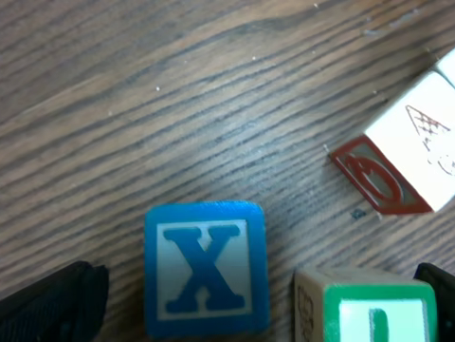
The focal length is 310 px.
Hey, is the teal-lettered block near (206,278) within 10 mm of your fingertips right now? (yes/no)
No.
